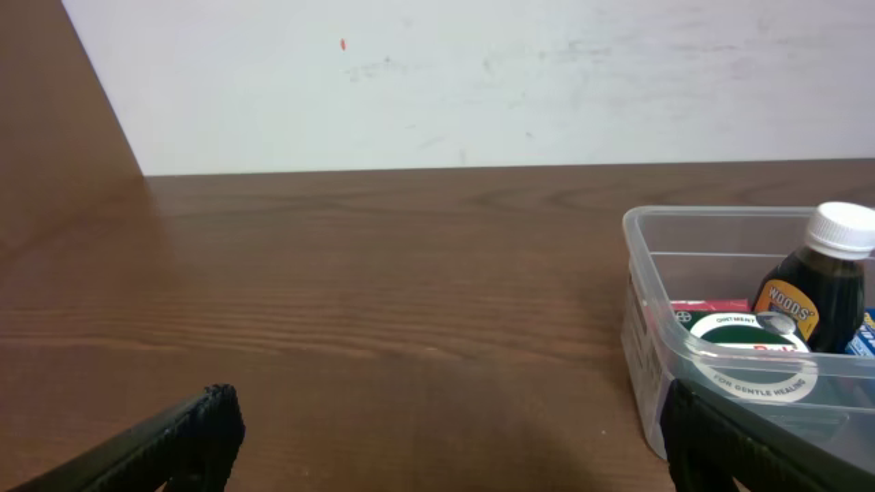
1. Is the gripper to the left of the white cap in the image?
Yes
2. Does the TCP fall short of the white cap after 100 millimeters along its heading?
Yes
